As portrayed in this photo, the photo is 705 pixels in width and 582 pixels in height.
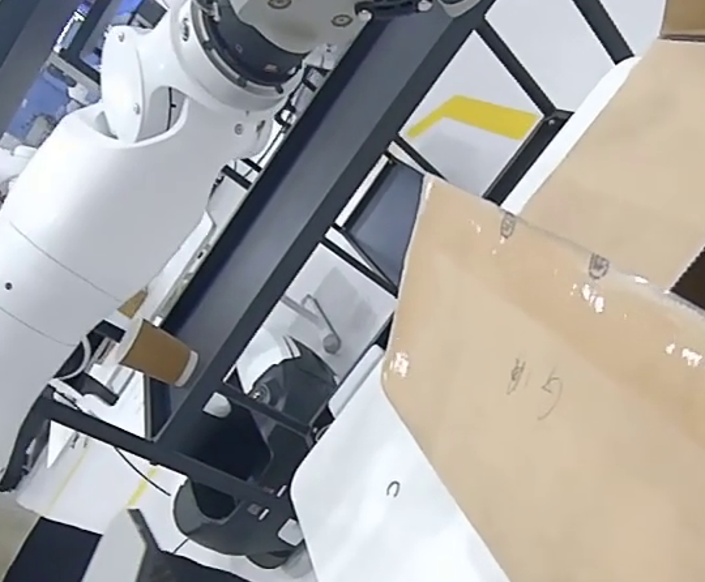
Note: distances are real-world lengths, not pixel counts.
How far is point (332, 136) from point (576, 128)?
1.159ft

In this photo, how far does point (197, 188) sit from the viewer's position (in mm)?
495

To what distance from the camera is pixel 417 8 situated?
1.263ft

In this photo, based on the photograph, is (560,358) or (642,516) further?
(560,358)

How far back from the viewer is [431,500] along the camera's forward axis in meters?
0.524

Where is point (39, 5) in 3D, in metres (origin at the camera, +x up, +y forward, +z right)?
(0.270, 0.754, -0.302)

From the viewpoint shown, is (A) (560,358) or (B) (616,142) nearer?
(A) (560,358)

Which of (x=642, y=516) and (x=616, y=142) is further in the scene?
(x=616, y=142)

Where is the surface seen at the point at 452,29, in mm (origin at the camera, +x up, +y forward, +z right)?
(281, 761, 108)

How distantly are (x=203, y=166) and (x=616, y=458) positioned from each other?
39.3 cm

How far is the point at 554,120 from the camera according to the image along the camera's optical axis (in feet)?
3.523

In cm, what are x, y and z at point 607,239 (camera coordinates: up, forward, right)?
(2.3, 27.9, 11.1)

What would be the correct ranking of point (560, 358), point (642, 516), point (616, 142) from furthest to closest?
point (616, 142) → point (560, 358) → point (642, 516)

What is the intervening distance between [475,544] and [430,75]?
0.534 meters

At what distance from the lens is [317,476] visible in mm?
678

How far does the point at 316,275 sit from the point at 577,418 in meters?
2.149

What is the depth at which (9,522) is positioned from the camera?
2.516 feet

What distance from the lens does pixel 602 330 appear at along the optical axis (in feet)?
0.561

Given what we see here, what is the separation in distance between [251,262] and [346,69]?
0.327m

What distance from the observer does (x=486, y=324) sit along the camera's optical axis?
239 mm

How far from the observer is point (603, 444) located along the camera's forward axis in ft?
0.524

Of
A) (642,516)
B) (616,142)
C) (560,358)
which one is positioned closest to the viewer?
(642,516)

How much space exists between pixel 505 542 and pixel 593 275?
8.8 cm
